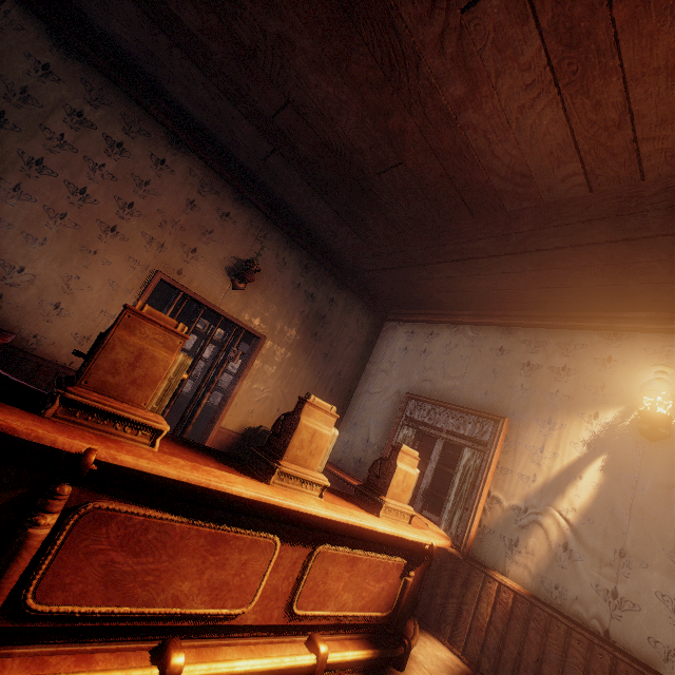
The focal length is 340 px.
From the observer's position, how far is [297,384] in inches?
213

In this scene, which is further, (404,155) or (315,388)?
(315,388)

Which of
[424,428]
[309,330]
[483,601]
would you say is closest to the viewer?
[483,601]

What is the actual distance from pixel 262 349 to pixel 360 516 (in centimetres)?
308

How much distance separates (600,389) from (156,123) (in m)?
5.82

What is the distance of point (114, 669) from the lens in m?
1.44

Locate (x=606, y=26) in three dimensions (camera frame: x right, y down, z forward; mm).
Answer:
(1456, -1678, 1823)

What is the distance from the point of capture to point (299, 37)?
2574 millimetres

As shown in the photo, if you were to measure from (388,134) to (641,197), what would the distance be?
2.05 meters

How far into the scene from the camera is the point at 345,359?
19.7 ft

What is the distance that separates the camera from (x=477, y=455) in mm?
4129

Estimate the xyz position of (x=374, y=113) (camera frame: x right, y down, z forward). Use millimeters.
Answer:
(319, -1909, 2875)

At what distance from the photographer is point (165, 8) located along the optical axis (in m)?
2.83

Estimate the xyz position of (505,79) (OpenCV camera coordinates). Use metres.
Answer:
(1.12, -1.71, 2.24)

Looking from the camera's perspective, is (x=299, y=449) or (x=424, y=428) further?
(x=424, y=428)

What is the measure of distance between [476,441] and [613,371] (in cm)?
264

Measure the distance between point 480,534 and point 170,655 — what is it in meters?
3.28

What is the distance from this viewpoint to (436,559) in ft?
12.7

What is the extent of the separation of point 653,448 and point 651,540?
79 centimetres

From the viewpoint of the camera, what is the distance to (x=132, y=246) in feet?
12.7

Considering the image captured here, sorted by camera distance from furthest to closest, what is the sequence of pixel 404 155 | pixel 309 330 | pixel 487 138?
pixel 309 330
pixel 404 155
pixel 487 138

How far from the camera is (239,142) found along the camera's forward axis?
3967 millimetres

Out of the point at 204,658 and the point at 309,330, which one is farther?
the point at 309,330
